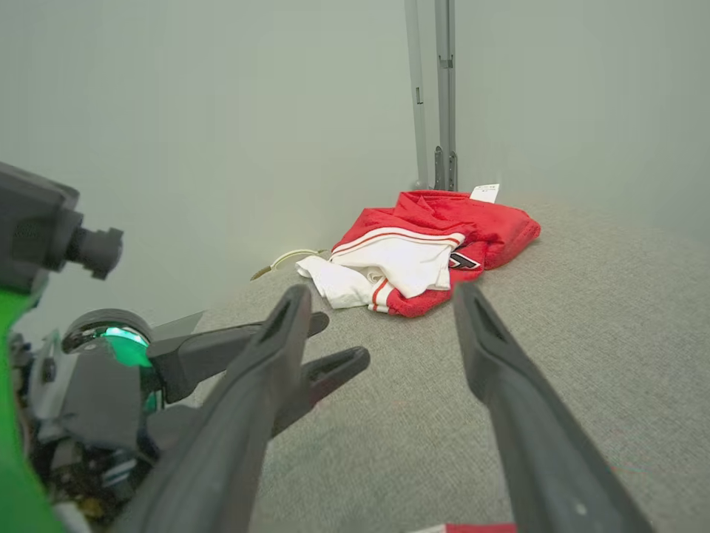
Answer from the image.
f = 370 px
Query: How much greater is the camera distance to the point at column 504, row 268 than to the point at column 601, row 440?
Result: 5.8 inches
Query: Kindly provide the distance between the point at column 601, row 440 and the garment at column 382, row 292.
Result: 7.0 inches
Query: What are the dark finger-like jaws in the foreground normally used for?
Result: They are used for gripping and picking up objects.
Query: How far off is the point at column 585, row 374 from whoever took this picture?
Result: 8.8 inches
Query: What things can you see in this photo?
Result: There is a crumpled red and white cloth item on a grey surface, dark gripper fingers, part of another robot gripper on the left, and pale walls behind.
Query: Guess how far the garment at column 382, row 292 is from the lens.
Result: 12.2 inches
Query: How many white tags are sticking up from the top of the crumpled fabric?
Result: Just one
